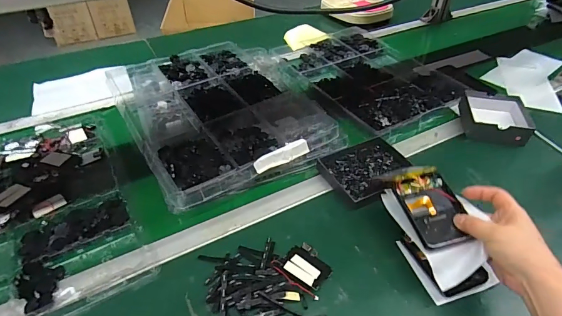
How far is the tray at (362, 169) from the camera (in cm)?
60.7
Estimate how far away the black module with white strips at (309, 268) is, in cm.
47.3
